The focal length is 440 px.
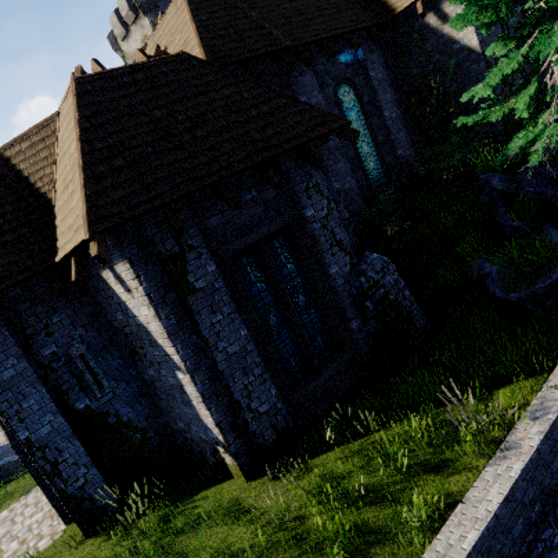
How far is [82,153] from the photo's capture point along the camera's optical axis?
27.3 feet

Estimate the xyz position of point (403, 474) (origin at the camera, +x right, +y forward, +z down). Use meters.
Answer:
(2.16, 7.62, 3.46)

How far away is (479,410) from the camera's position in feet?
27.6

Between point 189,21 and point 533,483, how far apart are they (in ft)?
48.3

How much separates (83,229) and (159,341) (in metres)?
2.67

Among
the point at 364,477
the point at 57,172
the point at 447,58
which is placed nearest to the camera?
the point at 364,477

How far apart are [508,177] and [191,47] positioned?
9.63 metres

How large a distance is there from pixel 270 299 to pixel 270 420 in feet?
8.85

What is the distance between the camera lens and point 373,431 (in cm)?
908

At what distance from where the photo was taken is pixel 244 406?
895cm

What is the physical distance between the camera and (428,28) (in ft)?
58.4

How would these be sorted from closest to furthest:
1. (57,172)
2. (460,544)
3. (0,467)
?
(460,544), (57,172), (0,467)

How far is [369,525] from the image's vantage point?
6.76 metres

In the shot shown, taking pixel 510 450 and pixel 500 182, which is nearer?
pixel 510 450

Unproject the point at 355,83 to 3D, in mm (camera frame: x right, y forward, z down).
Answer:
(2623, 17217, -6863)

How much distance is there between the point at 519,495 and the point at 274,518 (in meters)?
3.99

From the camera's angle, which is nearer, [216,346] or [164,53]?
[216,346]

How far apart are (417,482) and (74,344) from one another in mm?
7866

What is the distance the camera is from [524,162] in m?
13.1

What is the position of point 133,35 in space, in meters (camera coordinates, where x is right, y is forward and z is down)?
(-12.27, 38.59, -19.89)

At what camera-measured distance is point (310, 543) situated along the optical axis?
250 inches

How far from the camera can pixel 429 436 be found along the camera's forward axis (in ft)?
27.1

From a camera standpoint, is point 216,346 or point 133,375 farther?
point 133,375
